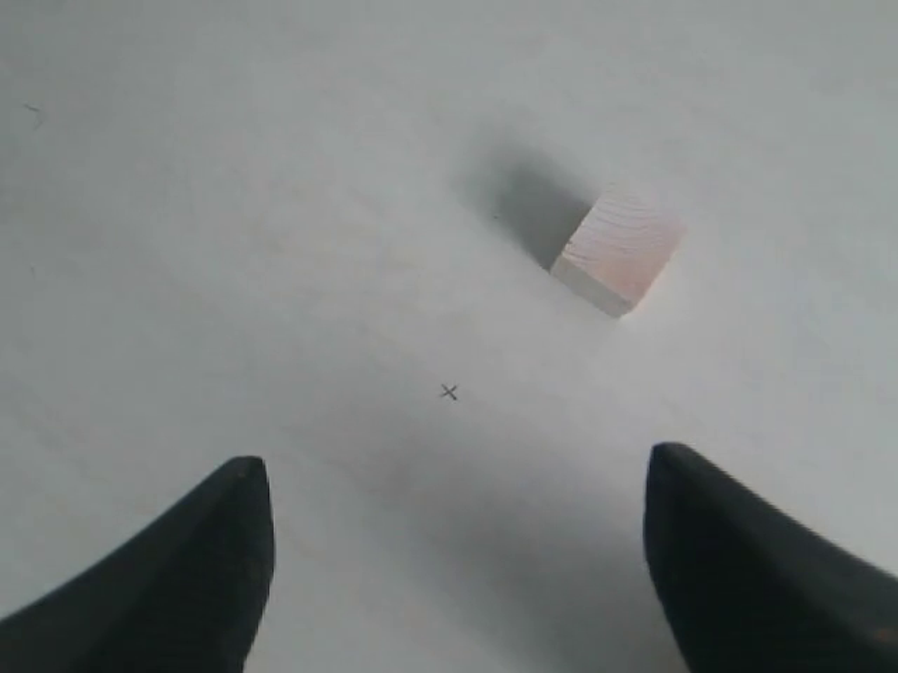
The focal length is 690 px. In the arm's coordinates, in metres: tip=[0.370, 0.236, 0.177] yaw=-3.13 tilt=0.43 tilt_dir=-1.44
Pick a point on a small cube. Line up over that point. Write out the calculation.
Small cube: pixel (625, 241)
Where the gripper would land: (464, 415)
Gap right in the picture ~ 0.065 m
Gap up in the picture ~ 0.075 m
Picture right, in the arm's axes = (cos(yaw), sin(yaw)) = (cos(-3.13), sin(-3.13)) = (-1.000, -0.012)
Picture up, in the arm's axes = (-sin(yaw), cos(yaw)) = (0.012, -1.000)
Move = gap right * picture right + gap up * picture up = 0.065 * (-1.000, -0.012) + 0.075 * (0.012, -1.000) = (-0.064, -0.076) m
Target = tip + move = (0.370, 0.236) + (-0.064, -0.076) = (0.306, 0.160) m
Distance to move = sqrt((-0.064)**2 + (-0.076)**2) = 0.099 m
Lined up before the move (within 0.02 m)? 0.099 >= 0.02, so no
